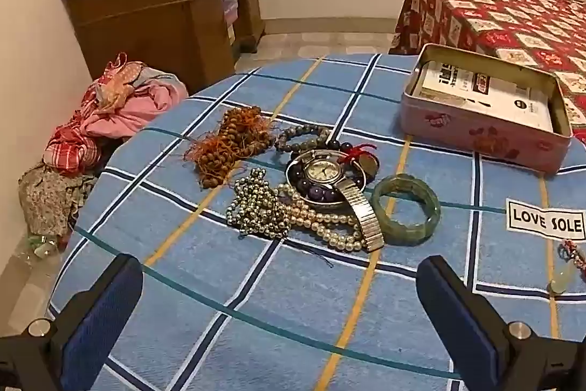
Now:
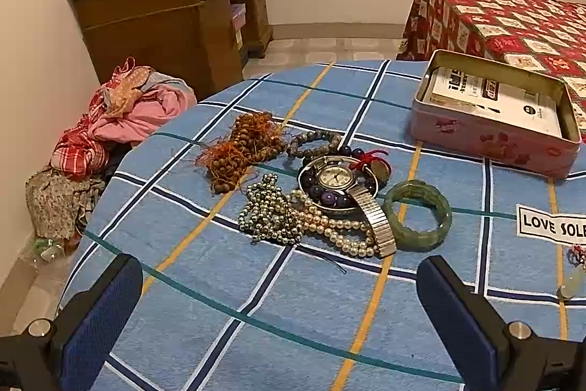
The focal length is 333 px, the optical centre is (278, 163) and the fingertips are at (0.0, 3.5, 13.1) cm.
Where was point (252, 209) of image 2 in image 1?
[240, 203]
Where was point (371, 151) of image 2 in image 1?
[359, 145]
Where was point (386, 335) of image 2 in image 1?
[375, 329]
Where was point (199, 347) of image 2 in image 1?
[187, 341]
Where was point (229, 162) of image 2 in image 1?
[217, 157]
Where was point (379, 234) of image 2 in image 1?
[366, 228]
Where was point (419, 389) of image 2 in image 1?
[407, 384]
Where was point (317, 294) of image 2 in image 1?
[305, 288]
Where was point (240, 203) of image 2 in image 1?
[228, 197]
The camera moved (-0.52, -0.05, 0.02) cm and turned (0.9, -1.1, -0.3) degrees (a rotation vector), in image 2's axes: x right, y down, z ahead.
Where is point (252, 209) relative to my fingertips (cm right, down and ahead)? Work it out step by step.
Same point in image 1: (240, 203)
Lens distortion: small
Corrected for the turn = (240, 203) rotated by (-0.9, 1.1, 0.3) degrees = (246, 208)
Parallax in x = 246 - 252 = -6 px, too small to triangulate
Estimated depth ≈ 29.3 cm
Right of the camera = (x - centre x) * depth / focal length = (252 - 278) * 29.3 / 333 = -2.3 cm
Down from the camera = (y - centre y) * depth / focal length = (209 - 163) * 29.3 / 333 = 4.0 cm
From the fingertips = (right, down, depth) - fingertips = (-2.3, 4.0, 29.3) - (0.0, 3.5, 13.1) = (-2.3, 0.5, 16.2) cm
Would closing now pinch that exact spot? no
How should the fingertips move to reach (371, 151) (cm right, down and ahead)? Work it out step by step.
Same point in image 1: (359, 145)
Lens distortion: small
Corrected for the turn = (359, 145) rotated by (-0.9, 1.1, 0.3) degrees = (366, 151)
Parallax in x = 366 - 371 = -5 px, too small to triangulate
Estimated depth ≈ 32.0 cm
Right of the camera ≈ 9.1 cm
Down from the camera ≈ -1.2 cm
From the fingertips = (right, down, depth) - fingertips = (9.1, -1.2, 32.0) - (0.0, 3.5, 13.1) = (9.1, -4.7, 18.9) cm
Would closing now pinch that exact spot? no
